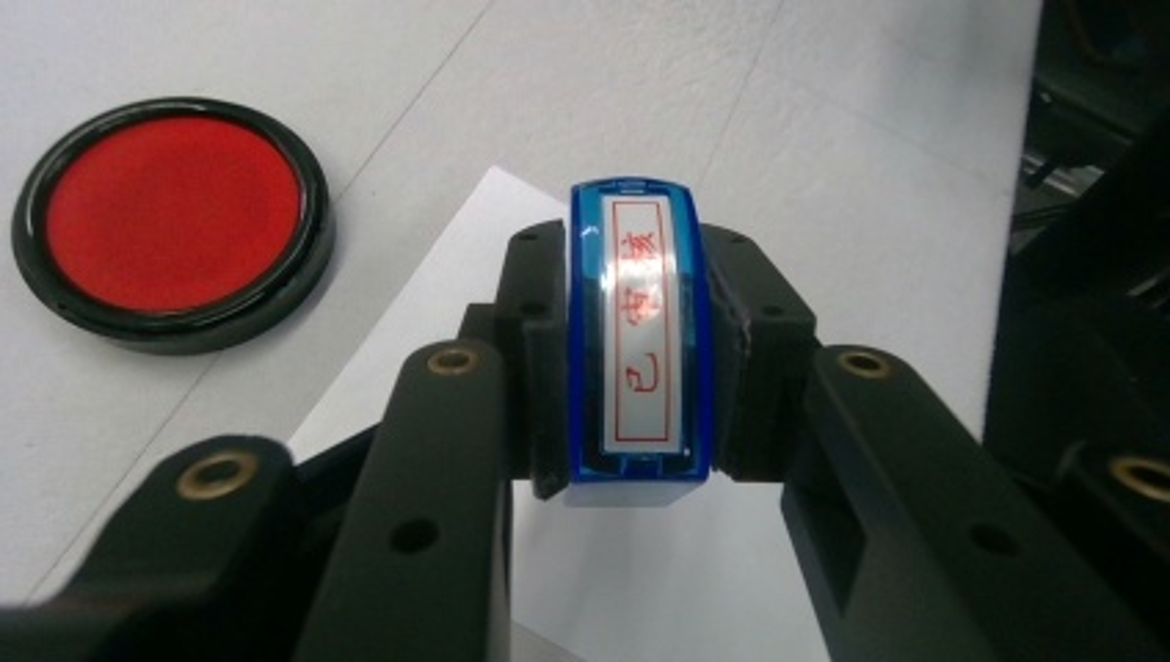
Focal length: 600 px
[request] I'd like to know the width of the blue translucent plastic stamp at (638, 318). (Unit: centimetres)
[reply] ~2.0 cm
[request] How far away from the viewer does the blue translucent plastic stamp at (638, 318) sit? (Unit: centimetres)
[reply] ~8.6 cm
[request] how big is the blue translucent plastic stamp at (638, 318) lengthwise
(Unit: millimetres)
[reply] ~46 mm
